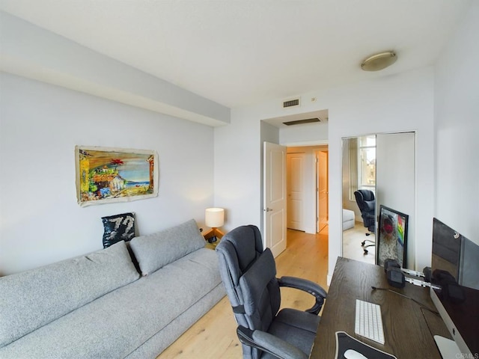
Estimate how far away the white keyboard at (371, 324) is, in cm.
104.0
